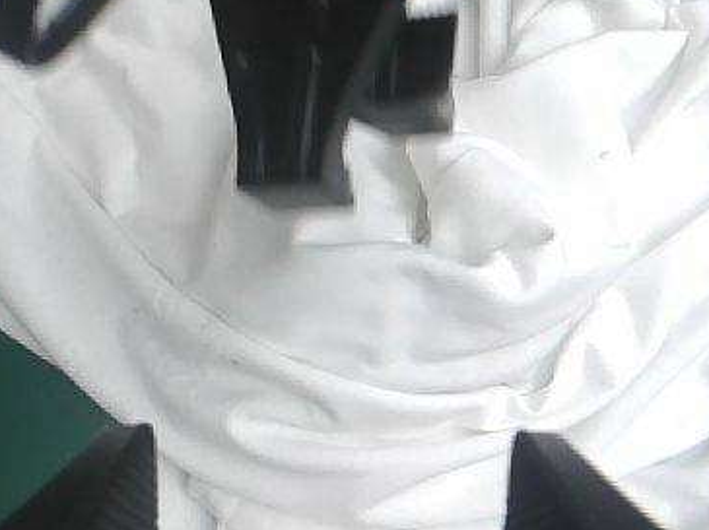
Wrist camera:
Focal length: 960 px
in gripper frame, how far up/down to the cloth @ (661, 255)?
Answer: down by 6.1 centimeters
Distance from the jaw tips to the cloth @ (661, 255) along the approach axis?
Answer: approx. 24.1 centimeters
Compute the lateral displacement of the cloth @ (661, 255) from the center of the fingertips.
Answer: right by 12.9 centimeters
